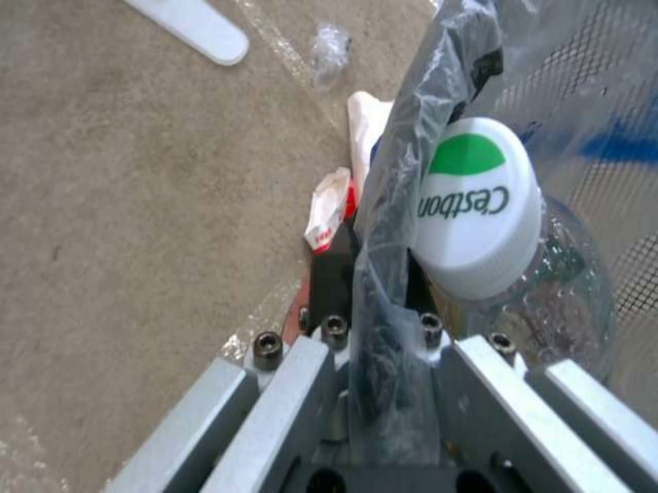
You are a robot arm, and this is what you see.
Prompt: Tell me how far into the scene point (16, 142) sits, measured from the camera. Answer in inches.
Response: 15.9in.

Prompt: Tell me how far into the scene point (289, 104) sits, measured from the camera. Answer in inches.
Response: 23.3in.

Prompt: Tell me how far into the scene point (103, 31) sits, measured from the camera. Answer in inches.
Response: 19.9in.

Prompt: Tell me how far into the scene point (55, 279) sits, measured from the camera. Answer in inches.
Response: 14.6in.

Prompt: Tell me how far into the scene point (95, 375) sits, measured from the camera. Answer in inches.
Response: 13.9in.

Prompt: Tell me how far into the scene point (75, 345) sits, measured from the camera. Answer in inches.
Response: 14.0in.

